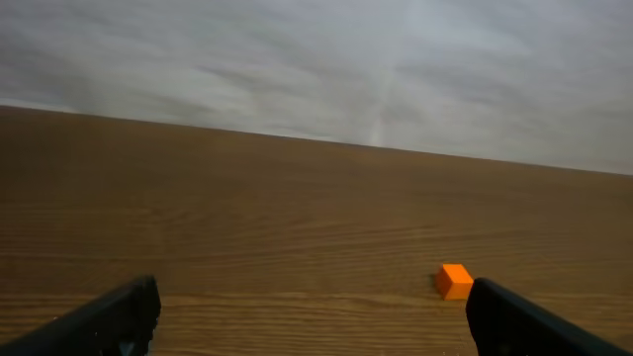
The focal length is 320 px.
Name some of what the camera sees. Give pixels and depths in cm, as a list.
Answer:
- grey wall (316,68): 58.4 cm

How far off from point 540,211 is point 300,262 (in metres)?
0.474

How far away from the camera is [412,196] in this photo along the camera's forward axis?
1.734 feet

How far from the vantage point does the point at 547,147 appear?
0.753 meters

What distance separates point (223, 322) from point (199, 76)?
43.5 cm

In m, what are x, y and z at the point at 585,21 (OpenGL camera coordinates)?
(0.528, 0.302, -0.610)

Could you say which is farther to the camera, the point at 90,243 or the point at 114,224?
the point at 114,224

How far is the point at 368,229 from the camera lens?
42.6cm

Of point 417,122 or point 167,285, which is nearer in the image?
point 167,285

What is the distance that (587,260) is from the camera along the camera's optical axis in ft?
1.496

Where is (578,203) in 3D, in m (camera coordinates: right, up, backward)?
(0.527, -0.048, -0.622)

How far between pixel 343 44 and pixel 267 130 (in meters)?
0.212

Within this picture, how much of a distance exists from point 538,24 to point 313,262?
2.052ft

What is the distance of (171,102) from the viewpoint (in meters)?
0.578

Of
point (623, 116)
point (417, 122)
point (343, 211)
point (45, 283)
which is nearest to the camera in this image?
point (45, 283)

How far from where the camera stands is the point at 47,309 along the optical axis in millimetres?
256

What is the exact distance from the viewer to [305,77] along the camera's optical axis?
0.589m

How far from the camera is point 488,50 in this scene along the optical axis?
0.612m
